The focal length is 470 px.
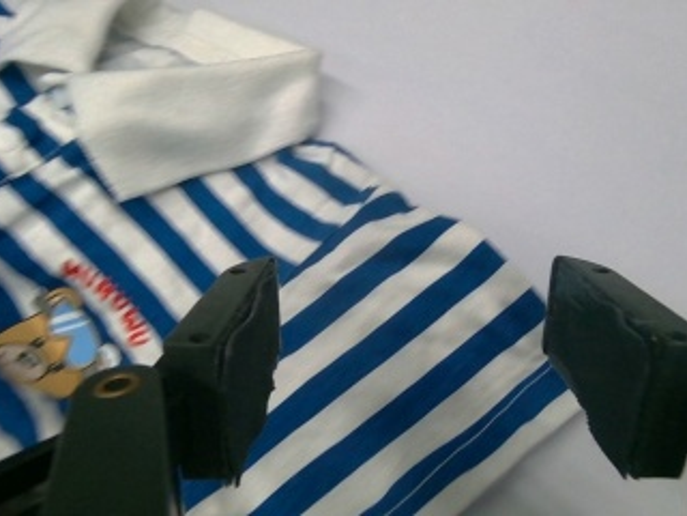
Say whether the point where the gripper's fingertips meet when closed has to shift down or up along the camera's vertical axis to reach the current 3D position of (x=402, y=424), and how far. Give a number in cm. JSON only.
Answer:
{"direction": "down", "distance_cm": 3.8}

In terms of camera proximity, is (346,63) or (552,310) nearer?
(552,310)

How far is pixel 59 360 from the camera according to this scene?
0.144m

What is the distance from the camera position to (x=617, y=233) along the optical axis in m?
0.147

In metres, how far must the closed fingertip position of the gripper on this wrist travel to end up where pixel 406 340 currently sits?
0.029

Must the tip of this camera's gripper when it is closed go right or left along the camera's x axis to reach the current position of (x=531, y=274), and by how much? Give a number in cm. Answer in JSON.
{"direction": "right", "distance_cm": 4.3}

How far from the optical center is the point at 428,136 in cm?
17.5

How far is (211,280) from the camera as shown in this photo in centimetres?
15.3

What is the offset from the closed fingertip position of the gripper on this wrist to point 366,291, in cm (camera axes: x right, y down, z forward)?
(-0.9, 0.4, 3.2)

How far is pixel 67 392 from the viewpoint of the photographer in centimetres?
14.0

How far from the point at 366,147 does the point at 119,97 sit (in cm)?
8.4

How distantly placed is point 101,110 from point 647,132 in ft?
0.625

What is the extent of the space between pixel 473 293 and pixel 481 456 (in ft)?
0.146

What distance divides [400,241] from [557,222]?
0.178 feet

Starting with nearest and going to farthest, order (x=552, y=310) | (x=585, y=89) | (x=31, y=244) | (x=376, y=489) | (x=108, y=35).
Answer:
1. (x=552, y=310)
2. (x=376, y=489)
3. (x=31, y=244)
4. (x=585, y=89)
5. (x=108, y=35)

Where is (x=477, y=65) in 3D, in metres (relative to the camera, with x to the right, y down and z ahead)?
(0.056, -0.079, 0.189)

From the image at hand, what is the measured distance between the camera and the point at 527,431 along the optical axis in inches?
4.76

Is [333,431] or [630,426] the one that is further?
[333,431]

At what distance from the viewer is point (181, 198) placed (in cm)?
16.7

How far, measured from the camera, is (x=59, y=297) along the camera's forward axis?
0.499 ft

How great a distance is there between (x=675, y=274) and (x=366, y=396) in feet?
0.337

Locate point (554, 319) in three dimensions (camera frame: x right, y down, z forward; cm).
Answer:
(4.2, 1.2, 9.1)

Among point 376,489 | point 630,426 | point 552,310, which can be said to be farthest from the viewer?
point 376,489

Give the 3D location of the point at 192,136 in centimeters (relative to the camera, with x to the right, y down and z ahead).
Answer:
(-5.2, -4.2, 16.5)

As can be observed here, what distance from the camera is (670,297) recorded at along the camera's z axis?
13.5cm

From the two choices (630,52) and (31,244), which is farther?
(630,52)

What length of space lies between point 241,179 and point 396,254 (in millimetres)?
64
